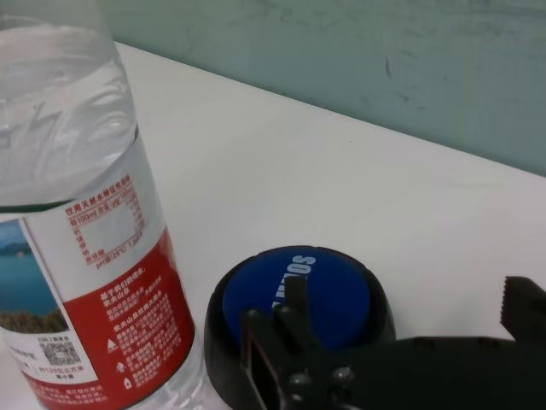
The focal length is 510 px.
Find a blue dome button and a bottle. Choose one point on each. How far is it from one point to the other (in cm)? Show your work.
Blue dome button: at (338, 290), depth ~ 22.1 cm
Bottle: at (97, 329), depth ~ 16.0 cm
Difference across the image ~ 8.1 cm
Depth difference = 22.1 - 16.0 = 6.1 cm
Straight-line distance = sqrt(difference across the image**2 + depth difference**2) = sqrt(8.1**2 + 6.1**2) = 10.1 cm
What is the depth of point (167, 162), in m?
0.408
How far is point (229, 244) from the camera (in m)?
0.318
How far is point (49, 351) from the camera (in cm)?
16.1
